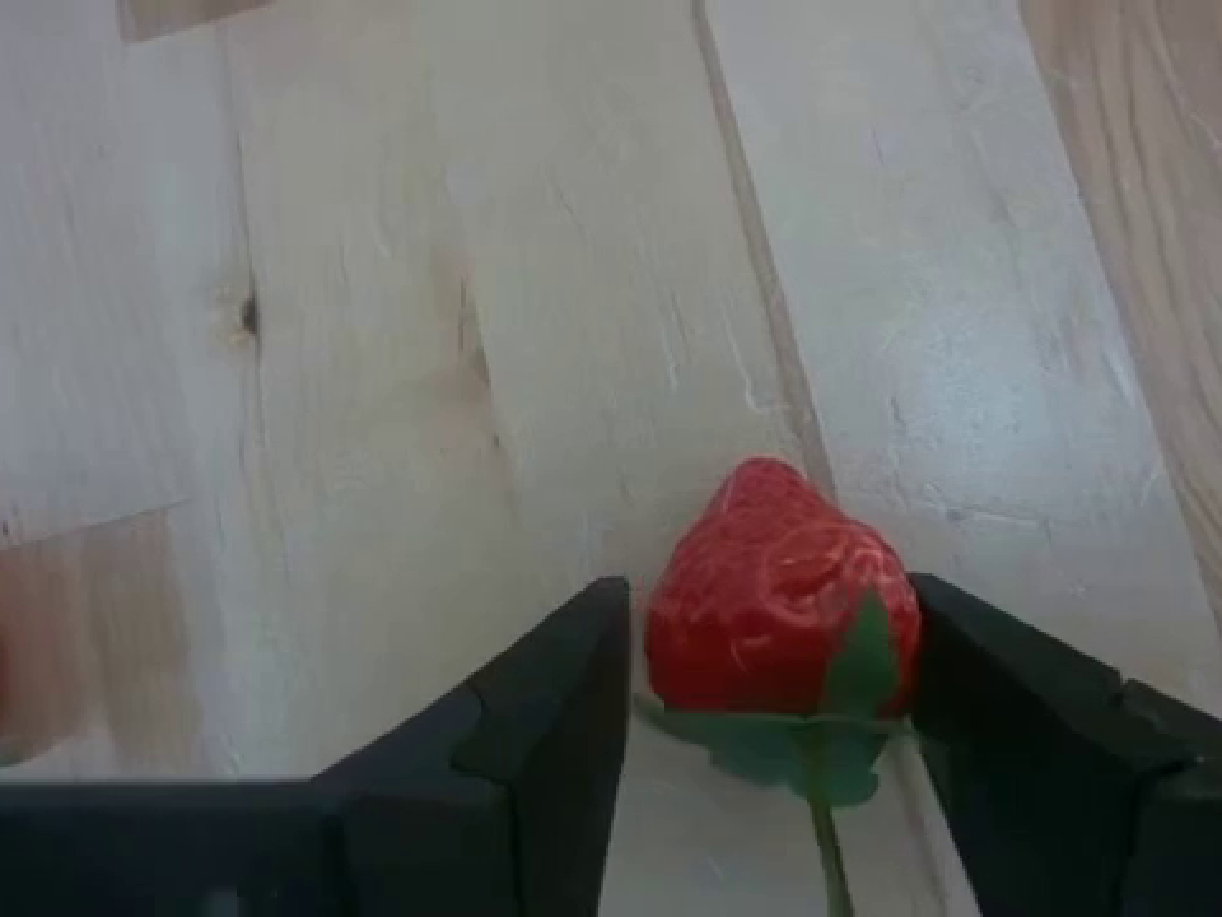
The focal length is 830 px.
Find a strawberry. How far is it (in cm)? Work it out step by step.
Position in the image: (767, 607)
Endpoints: (645, 641), (904, 717)
Apparent span = √((904 − 645)² + (717 − 641)²) = 270 px
Physical span ≈ 2.9 cm
Depth = focal length × physical span ÷ apparent span = 830 × 2.9 ÷ 270 = 8.9 cm
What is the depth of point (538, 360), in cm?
11.9
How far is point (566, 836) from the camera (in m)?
0.072
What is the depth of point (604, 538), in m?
0.116
